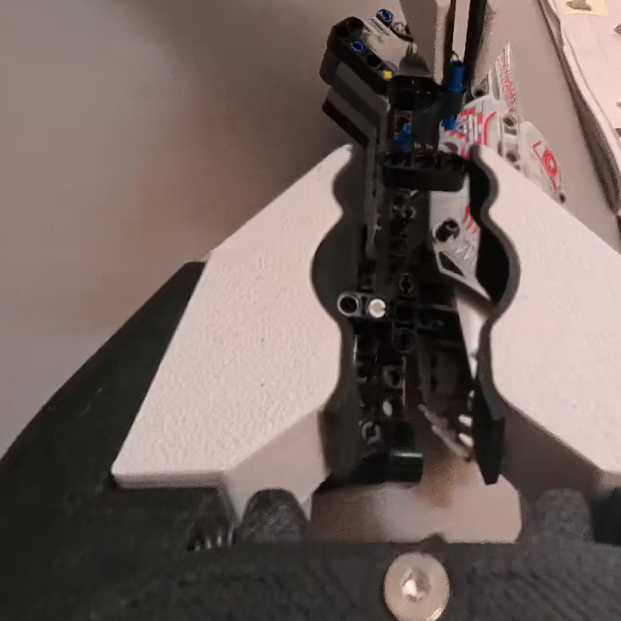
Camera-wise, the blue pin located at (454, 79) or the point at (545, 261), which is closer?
The point at (545, 261)

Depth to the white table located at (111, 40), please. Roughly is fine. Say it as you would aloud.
Twenty-six centimetres

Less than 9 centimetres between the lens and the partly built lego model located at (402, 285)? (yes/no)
No

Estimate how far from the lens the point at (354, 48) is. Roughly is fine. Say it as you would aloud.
Nineteen centimetres

